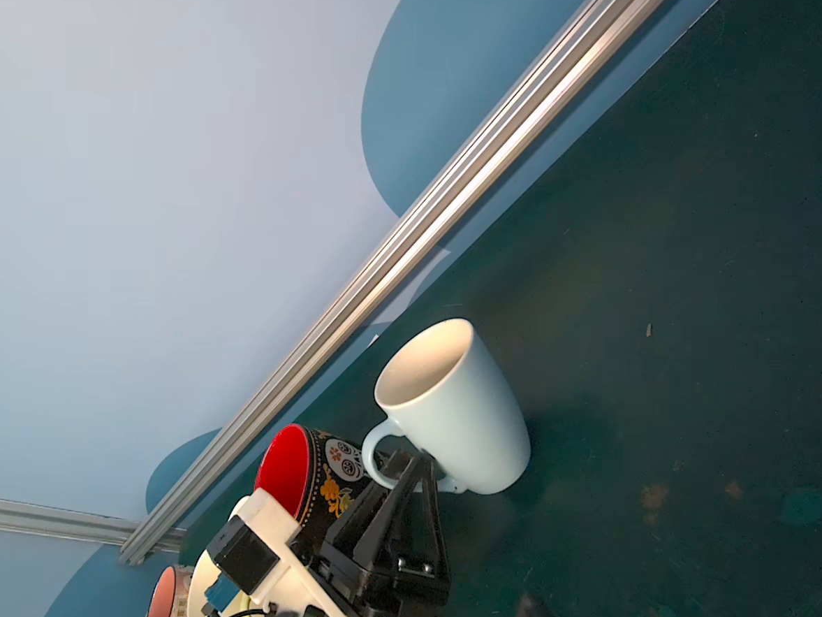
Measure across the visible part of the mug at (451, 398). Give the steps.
True span ≈ 12.3 cm
Edges: (442, 491), (459, 319)
Apparent span = √((459 - 442)² + (491 - 319)²) = 173 px
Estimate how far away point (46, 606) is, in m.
0.766
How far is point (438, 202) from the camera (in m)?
0.428
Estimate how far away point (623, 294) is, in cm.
34.1
